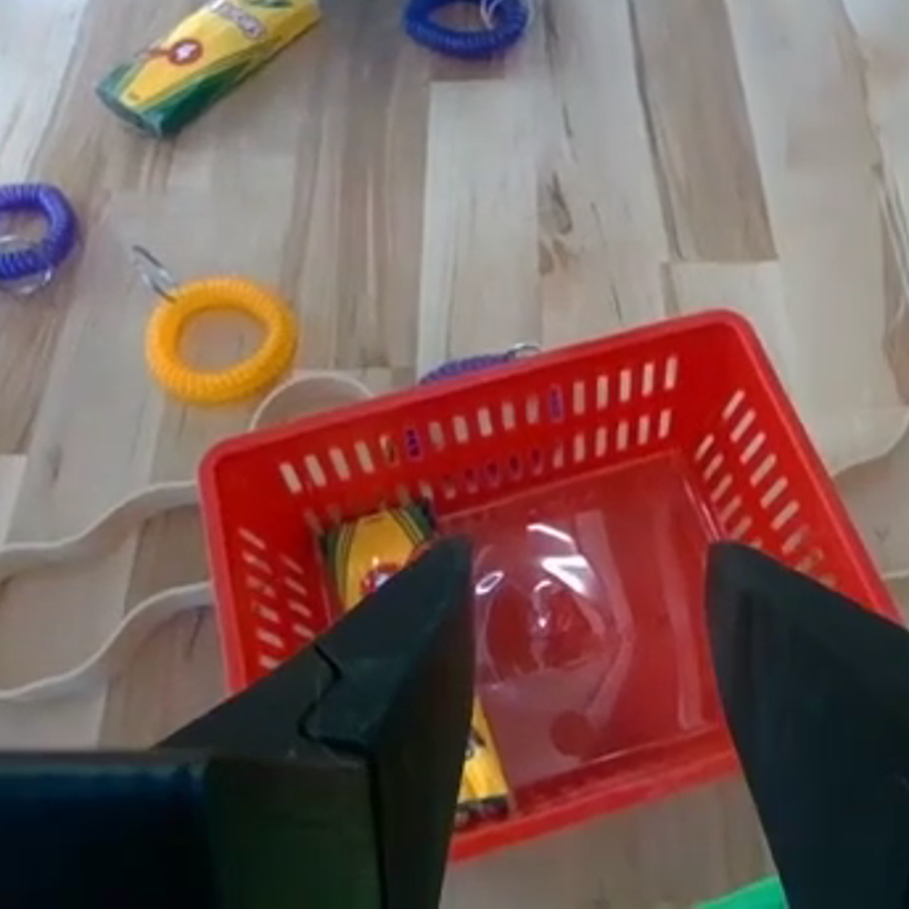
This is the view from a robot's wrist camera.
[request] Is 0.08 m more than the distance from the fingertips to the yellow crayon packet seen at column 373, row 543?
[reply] no
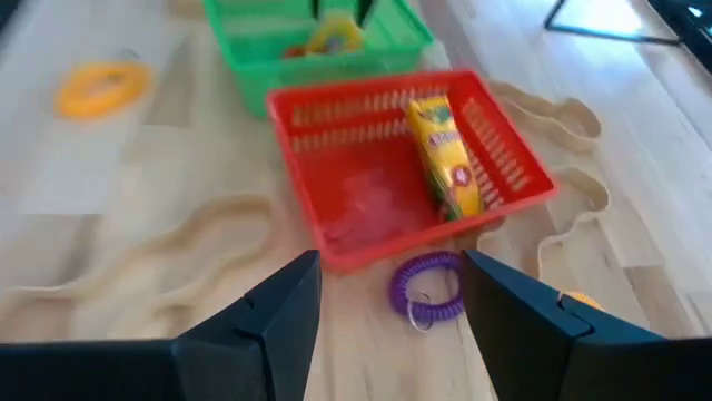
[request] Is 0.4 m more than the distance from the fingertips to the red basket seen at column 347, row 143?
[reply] yes
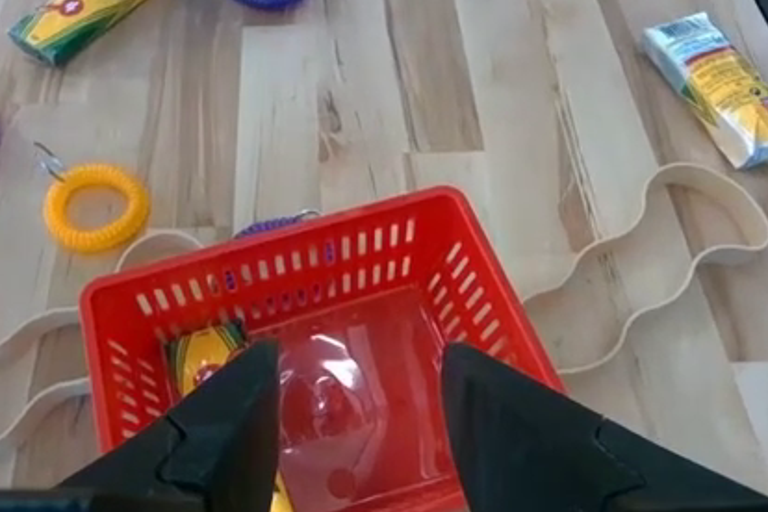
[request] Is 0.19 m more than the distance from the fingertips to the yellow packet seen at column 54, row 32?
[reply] no
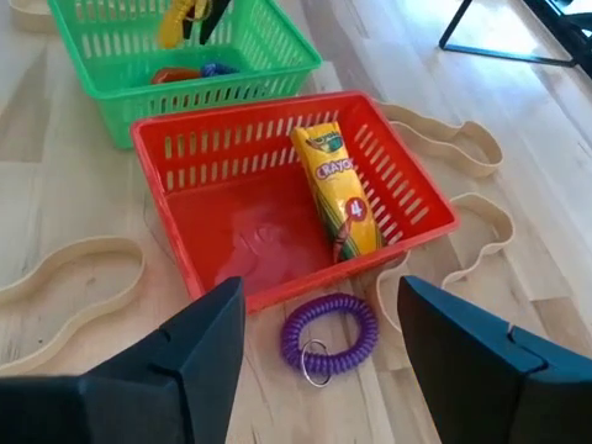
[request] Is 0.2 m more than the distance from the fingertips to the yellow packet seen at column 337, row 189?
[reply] yes
